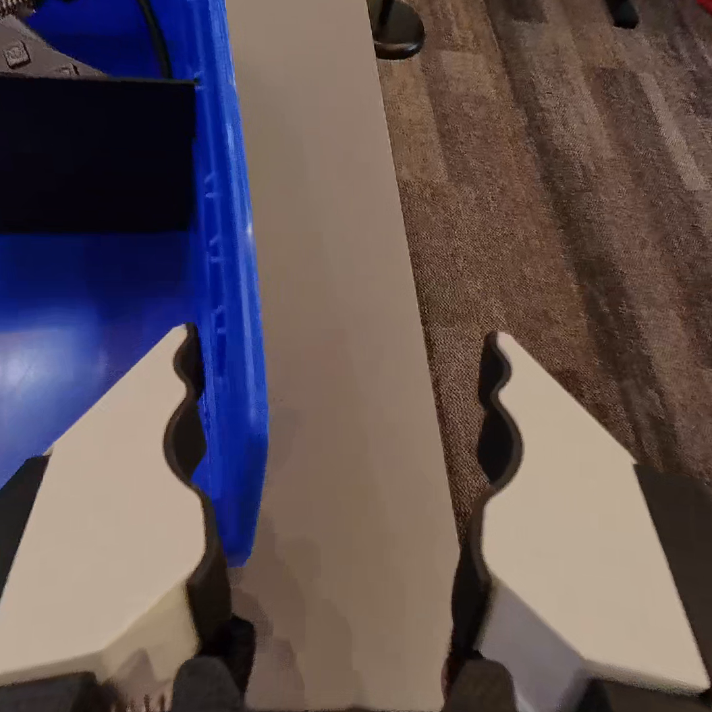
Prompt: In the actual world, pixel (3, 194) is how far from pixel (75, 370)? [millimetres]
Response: The actual distance between pixel (3, 194) and pixel (75, 370) is close to 72 mm.

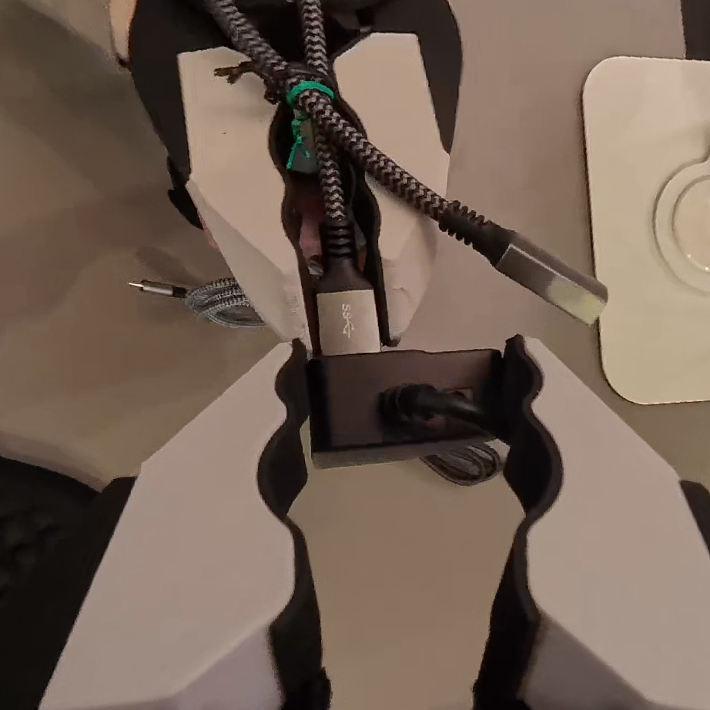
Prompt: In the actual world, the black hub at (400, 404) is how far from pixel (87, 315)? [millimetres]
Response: The actual distance between the black hub at (400, 404) and pixel (87, 315) is close to 278 mm.

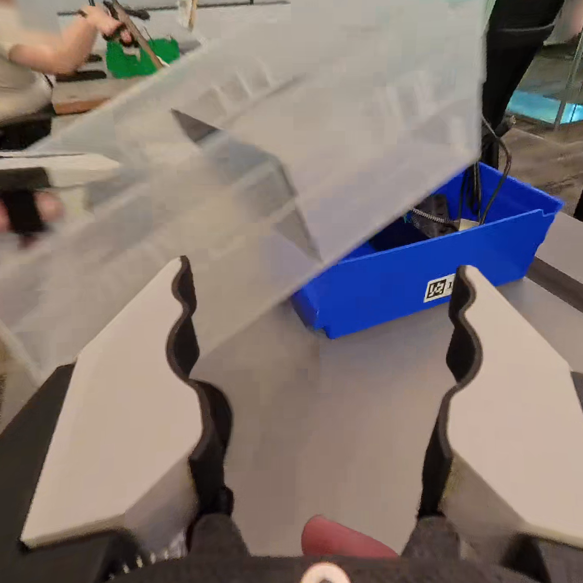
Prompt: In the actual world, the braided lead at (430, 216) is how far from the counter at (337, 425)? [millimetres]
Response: The actual distance between the braided lead at (430, 216) and the counter at (337, 425) is close to 291 mm.

